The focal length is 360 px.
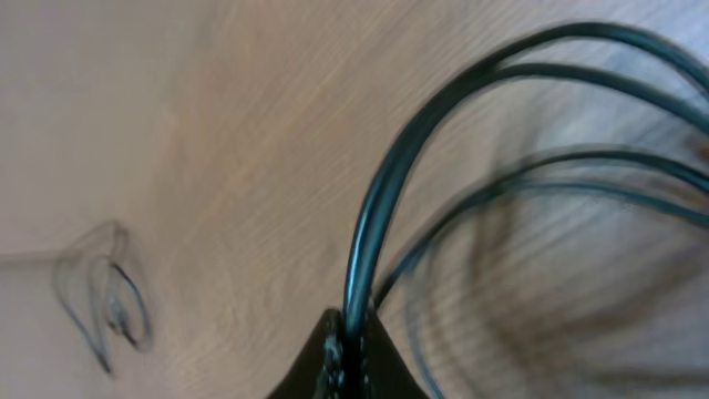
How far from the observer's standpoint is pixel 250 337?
0.308m

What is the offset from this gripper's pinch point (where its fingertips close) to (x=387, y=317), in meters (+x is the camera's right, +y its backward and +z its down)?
(0.019, -0.116, 0.035)

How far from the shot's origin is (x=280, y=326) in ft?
0.920

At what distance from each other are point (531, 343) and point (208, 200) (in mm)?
308

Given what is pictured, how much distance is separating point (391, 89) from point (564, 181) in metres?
0.106

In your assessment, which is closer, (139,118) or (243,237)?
(243,237)

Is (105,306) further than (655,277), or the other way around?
(105,306)

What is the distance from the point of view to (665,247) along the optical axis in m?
0.129

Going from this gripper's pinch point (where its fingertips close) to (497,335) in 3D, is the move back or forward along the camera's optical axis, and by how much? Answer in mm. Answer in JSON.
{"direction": "forward", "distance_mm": 73}

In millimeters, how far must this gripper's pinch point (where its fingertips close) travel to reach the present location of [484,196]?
106

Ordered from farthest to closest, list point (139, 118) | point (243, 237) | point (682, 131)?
point (139, 118) > point (243, 237) > point (682, 131)

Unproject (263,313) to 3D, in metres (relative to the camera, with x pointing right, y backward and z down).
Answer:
(-0.077, -0.297, 0.093)

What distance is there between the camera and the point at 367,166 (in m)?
0.222

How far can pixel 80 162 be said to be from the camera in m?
0.449

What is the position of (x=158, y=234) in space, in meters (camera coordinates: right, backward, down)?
(-0.247, -0.449, 0.043)

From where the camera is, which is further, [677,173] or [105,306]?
[105,306]

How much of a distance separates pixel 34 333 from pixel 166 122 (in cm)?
49.9

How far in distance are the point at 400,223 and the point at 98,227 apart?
0.605 metres

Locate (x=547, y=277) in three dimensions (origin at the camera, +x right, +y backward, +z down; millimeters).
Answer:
(83, -154, 33)

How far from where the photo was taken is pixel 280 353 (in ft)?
0.920

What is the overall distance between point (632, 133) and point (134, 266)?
576 mm

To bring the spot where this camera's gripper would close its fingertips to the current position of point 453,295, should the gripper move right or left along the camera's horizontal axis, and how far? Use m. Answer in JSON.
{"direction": "right", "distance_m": 0.051}

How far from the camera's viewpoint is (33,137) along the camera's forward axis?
392mm

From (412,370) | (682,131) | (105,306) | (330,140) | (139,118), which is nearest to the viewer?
(682,131)

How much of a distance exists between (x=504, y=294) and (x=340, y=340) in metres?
0.112

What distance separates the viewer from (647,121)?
0.433ft

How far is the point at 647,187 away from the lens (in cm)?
13.2
